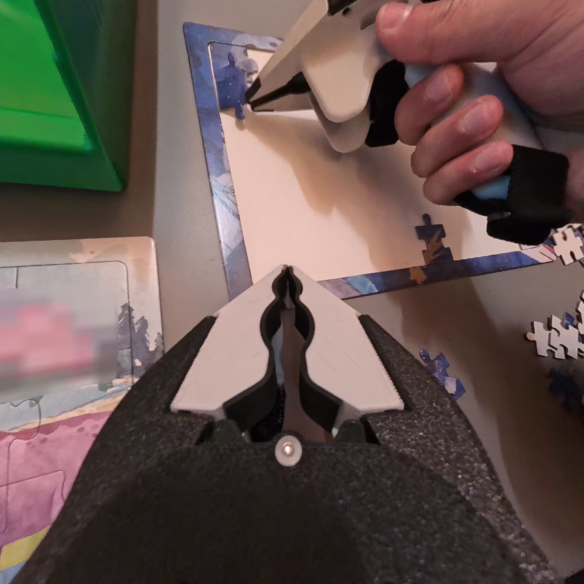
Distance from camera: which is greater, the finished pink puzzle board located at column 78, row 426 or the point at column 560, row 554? The point at column 560, row 554
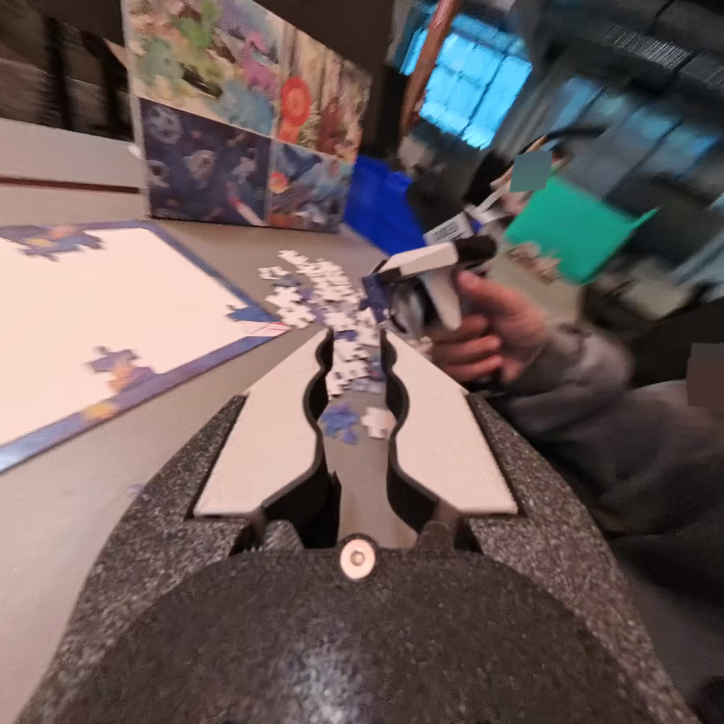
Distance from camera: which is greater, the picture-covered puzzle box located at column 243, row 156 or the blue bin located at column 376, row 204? The blue bin
